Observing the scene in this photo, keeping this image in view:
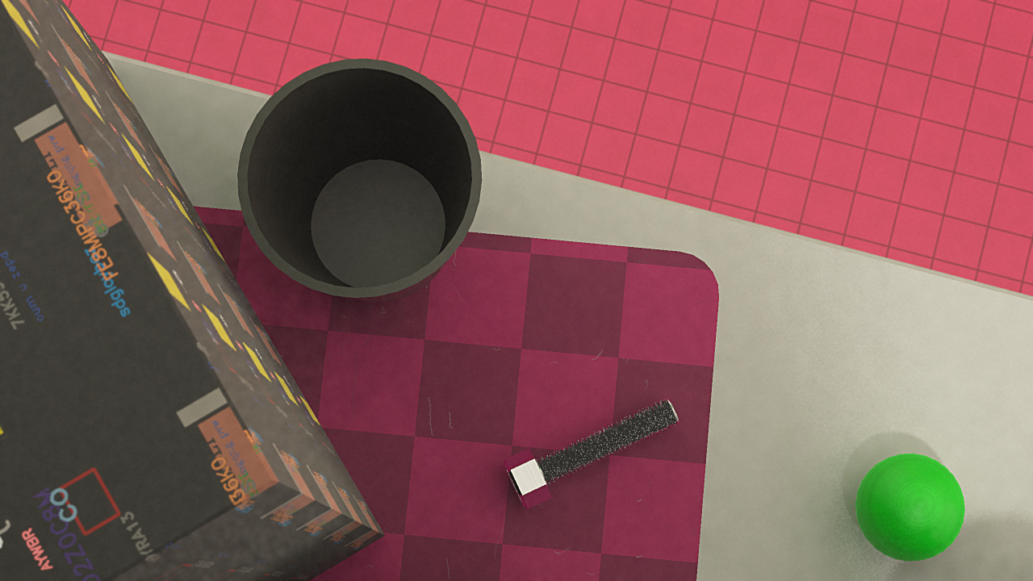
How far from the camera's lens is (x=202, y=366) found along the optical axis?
369 millimetres

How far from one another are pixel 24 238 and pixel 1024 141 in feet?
4.383

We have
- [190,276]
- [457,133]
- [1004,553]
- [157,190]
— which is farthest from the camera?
[1004,553]

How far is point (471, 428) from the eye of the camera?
65.3 centimetres

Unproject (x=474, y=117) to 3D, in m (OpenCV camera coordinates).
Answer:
(-0.035, -0.142, 1.608)

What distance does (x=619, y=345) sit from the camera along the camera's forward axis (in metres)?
0.657

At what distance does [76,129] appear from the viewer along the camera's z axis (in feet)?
1.243

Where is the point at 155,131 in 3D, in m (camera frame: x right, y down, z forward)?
(-0.124, -0.055, 0.670)

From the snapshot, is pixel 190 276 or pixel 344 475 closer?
pixel 190 276

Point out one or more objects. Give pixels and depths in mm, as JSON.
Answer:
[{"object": "bolt", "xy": [593, 448], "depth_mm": 639}, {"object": "cup", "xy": [360, 179], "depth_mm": 662}]

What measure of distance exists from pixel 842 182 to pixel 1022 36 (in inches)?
7.70

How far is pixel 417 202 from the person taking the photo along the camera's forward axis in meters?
0.661

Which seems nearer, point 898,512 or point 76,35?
point 76,35

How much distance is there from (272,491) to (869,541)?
0.999ft

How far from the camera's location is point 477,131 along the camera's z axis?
160.6cm

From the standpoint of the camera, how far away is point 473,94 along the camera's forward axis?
161.1 centimetres

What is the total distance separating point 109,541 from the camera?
363 millimetres
